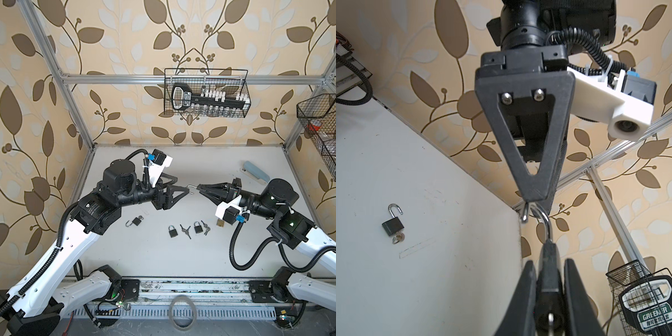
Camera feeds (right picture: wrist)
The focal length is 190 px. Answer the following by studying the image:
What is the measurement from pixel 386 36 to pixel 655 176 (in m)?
0.951

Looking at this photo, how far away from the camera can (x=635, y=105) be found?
0.132 m

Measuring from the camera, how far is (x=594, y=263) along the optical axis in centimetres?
60.2

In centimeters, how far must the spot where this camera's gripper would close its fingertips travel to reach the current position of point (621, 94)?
13.3

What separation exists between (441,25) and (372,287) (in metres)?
0.585

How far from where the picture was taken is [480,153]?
32.18 inches

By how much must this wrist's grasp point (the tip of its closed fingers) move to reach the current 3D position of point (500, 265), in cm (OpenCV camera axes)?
(-2.8, 26.1, 57.7)

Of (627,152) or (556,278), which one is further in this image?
(627,152)

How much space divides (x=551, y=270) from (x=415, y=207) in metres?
0.518

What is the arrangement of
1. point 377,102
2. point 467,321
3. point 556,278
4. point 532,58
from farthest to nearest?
1. point 377,102
2. point 467,321
3. point 532,58
4. point 556,278

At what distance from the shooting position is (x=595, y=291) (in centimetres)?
55.6

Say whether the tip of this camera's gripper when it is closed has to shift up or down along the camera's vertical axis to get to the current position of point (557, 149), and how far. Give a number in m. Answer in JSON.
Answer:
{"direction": "up", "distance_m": 0.059}

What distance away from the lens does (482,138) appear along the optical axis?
2.538 ft

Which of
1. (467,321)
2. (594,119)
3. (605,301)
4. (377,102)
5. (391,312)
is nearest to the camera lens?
(594,119)

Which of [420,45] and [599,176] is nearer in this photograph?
[420,45]

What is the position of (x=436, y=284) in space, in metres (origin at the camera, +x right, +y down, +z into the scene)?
(-0.143, 0.247, 0.484)

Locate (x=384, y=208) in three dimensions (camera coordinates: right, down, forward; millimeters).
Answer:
(-246, 82, 486)

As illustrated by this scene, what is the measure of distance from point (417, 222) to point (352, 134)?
231mm

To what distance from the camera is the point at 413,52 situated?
0.610m

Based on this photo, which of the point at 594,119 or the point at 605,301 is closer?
the point at 594,119

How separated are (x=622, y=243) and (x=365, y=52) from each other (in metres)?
0.937

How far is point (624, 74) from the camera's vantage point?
0.140 m

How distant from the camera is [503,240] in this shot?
75.5 centimetres

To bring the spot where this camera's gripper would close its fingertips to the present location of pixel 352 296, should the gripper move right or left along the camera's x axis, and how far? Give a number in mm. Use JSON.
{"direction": "left", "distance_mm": 255}

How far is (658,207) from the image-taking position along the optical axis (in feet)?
1.798

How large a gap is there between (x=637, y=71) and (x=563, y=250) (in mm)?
699

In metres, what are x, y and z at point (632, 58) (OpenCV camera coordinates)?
(0.450, -0.363, 0.569)
